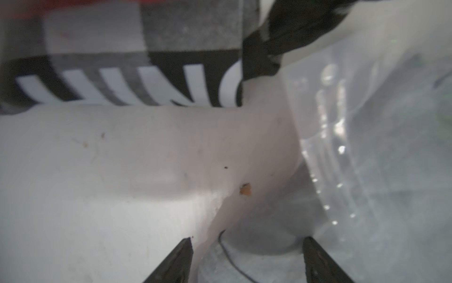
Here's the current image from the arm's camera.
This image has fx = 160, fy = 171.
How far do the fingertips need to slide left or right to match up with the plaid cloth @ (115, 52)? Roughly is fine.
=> 45 mm left
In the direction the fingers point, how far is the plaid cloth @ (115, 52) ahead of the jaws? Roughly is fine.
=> around 8 mm
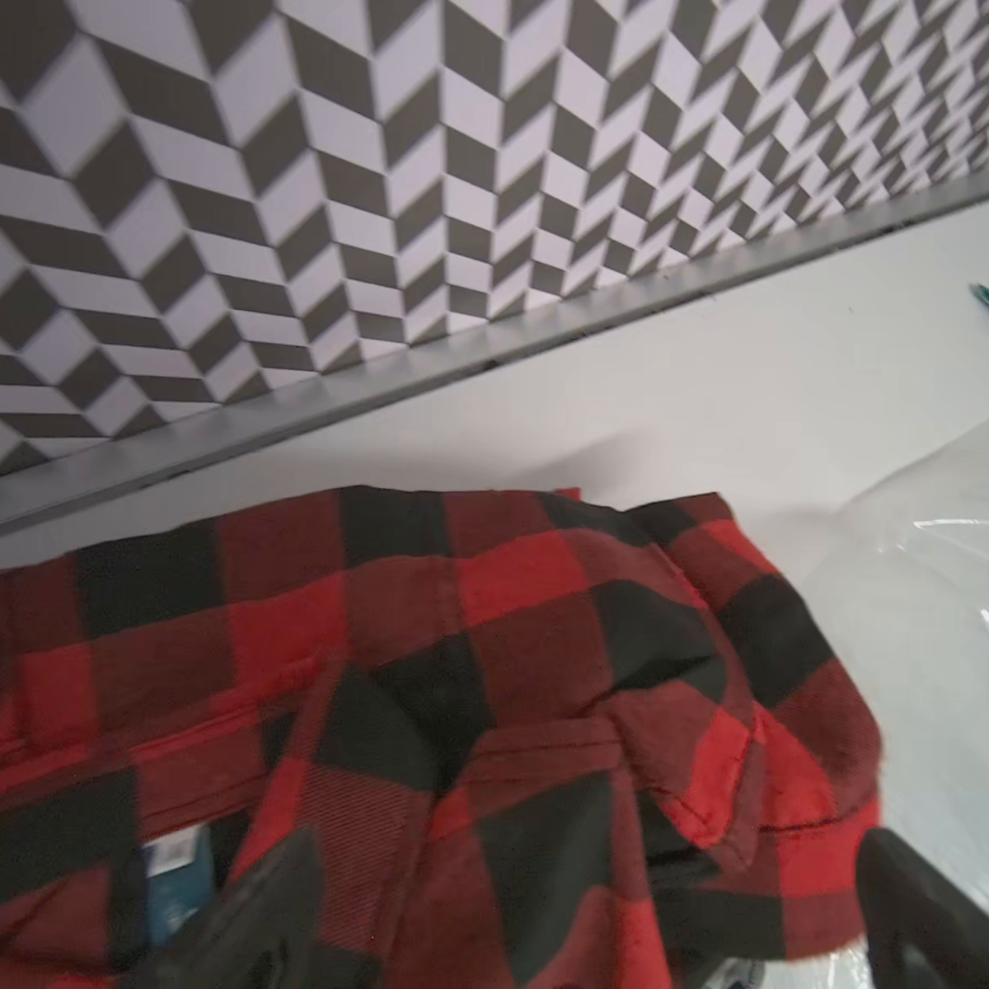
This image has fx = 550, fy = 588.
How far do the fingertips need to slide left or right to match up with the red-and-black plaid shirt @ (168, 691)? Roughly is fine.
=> 110 mm left
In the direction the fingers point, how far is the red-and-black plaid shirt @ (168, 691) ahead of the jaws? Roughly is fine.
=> around 64 mm
